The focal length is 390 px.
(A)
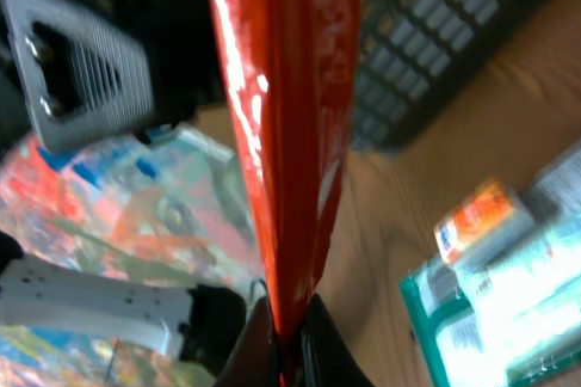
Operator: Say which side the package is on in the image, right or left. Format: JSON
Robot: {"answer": "right"}
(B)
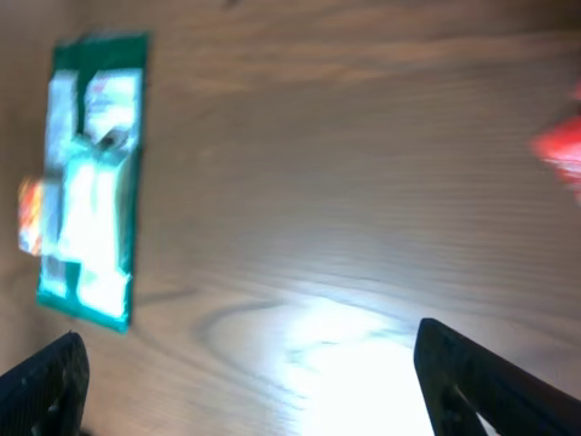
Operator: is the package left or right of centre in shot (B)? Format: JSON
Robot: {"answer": "left"}
